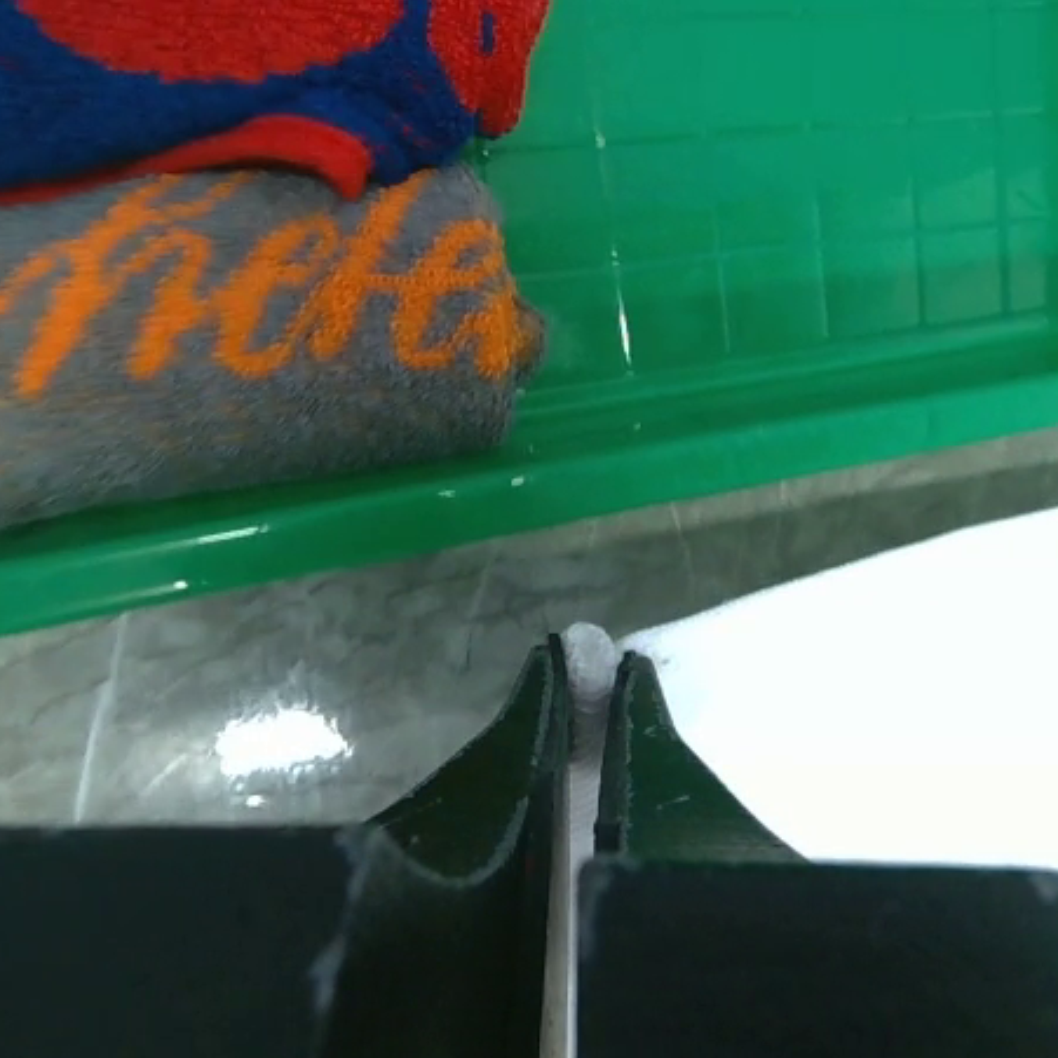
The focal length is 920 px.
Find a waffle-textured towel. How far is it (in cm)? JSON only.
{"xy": [160, 336], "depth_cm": 14.1}
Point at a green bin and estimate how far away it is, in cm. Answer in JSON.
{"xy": [826, 231], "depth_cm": 23.1}
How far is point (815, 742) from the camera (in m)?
0.210
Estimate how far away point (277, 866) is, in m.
0.034
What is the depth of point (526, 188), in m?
0.206
